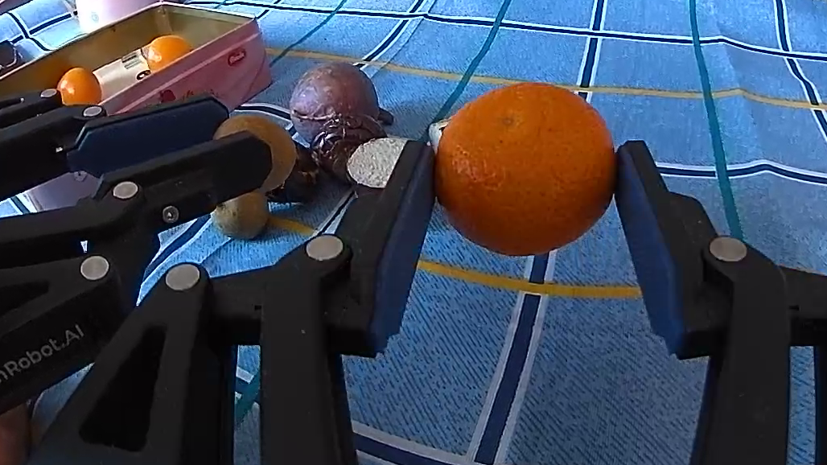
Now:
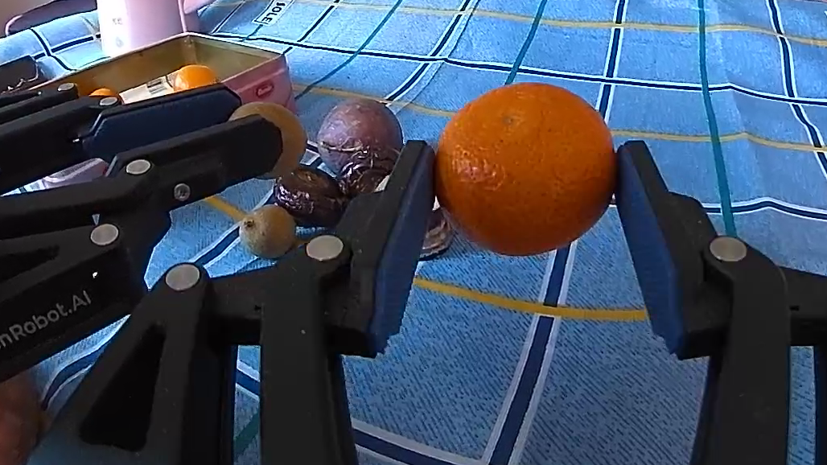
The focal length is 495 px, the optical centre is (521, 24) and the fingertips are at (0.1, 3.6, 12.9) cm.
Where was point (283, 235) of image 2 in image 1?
[255, 212]
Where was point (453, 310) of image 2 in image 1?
[433, 290]
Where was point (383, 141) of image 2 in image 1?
[356, 107]
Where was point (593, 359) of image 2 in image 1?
[583, 342]
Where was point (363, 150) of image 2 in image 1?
[335, 118]
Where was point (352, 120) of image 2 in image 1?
[324, 86]
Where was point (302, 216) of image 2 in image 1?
[275, 193]
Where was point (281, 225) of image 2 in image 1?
[253, 204]
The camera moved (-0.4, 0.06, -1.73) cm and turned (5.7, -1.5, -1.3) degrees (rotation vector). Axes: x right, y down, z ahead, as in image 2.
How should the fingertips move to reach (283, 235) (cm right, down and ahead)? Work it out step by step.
In image 1: (255, 212)
Lens distortion: too large to triangulate
Estimated depth: about 18.8 cm
Right of the camera: about -10.6 cm
Down from the camera: about 9.4 cm
From the fingertips = (right, down, depth) - fingertips = (-10.6, 9.4, 18.8) - (0.1, 3.6, 12.9) = (-10.7, 5.8, 5.9) cm
Would closing now pinch that exact spot? no
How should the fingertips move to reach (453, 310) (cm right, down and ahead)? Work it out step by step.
In image 1: (433, 290)
Lens distortion: too large to triangulate
Estimated depth: about 17.0 cm
Right of the camera: about -2.7 cm
Down from the camera: about 11.3 cm
From the fingertips = (right, down, depth) - fingertips = (-2.7, 11.3, 17.0) - (0.1, 3.6, 12.9) = (-2.8, 7.7, 4.1) cm
Would closing now pinch that exact spot? no
